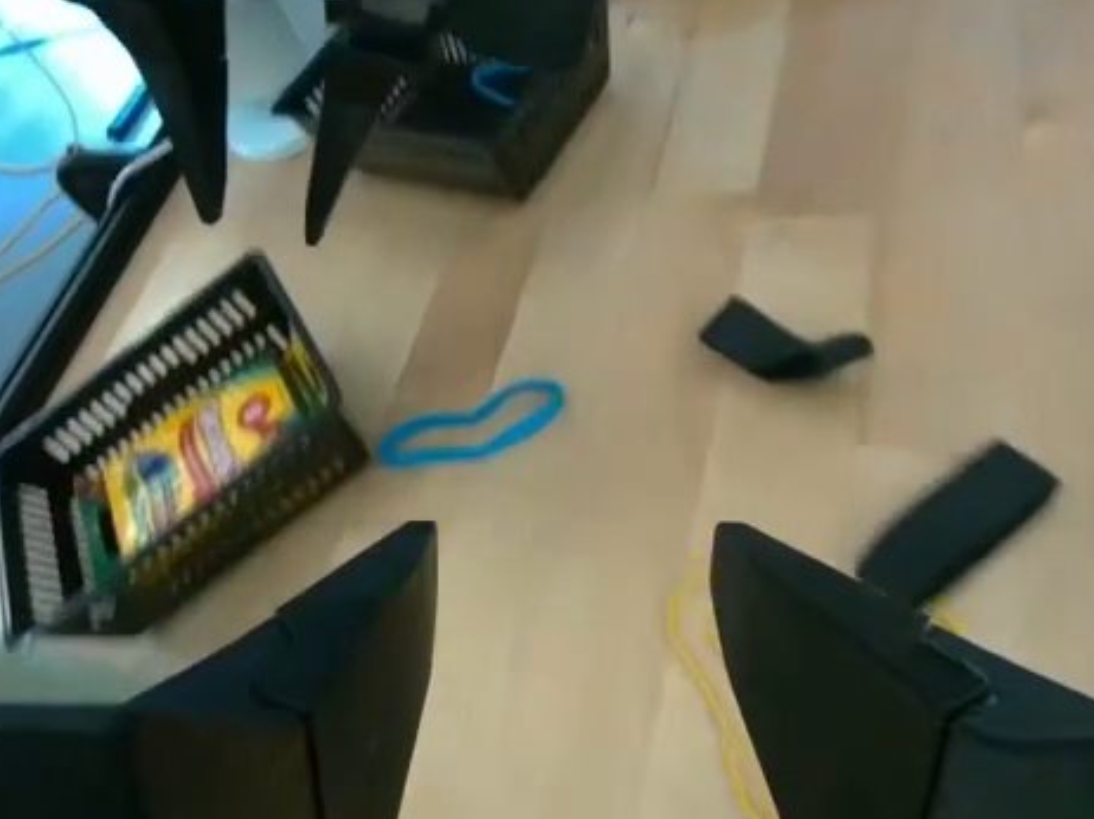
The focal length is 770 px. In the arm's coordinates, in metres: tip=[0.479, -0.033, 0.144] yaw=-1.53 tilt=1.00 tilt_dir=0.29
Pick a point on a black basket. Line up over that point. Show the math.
Black basket: pixel (235, 330)
Spot straight below the gripper: (717, 760)
Gap right in the image: about -0.185 m
Gap up in the image: about 0.192 m
Image right, in the arm's axes = (cos(yaw), sin(yaw)) = (cos(-1.53), sin(-1.53)) = (0.041, -0.999)
Image up, in the arm's axes = (-sin(yaw), cos(yaw)) = (0.999, 0.041)
Move = gap right * image right + gap up * image up = -0.185 * (0.041, -0.999) + 0.192 * (0.999, 0.041) = (0.184, 0.193) m
Goal = tip + move = (0.479, -0.033) + (0.184, 0.193) = (0.663, 0.160) m
Distance to move = sqrt(0.184^2 + 0.193^2) = 0.267 m
Lined up to begin with (within 0.02 m)? 0.267 >= 0.02, so no
